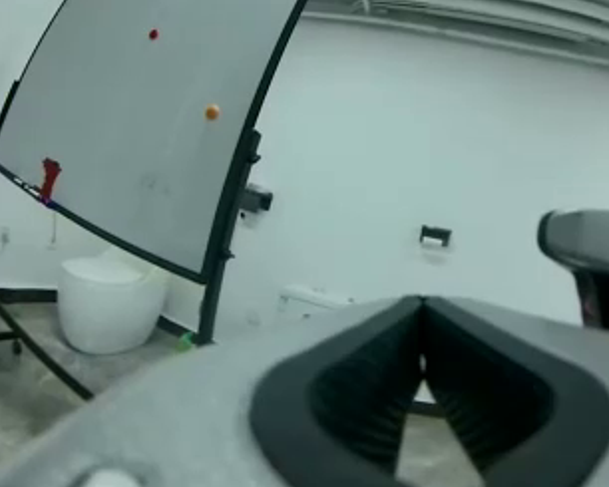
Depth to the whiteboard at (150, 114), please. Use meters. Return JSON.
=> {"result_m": 0.69}
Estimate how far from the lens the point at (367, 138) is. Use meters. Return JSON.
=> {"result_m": 1.70}
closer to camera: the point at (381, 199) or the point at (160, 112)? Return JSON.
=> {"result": "point at (160, 112)"}
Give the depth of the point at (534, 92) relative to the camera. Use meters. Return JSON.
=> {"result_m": 1.32}
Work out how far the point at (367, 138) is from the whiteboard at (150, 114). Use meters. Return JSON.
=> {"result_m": 1.31}
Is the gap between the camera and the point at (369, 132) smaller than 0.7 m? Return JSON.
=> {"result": false}
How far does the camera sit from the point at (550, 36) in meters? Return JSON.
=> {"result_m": 1.20}
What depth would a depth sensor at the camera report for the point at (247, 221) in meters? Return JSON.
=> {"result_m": 1.94}
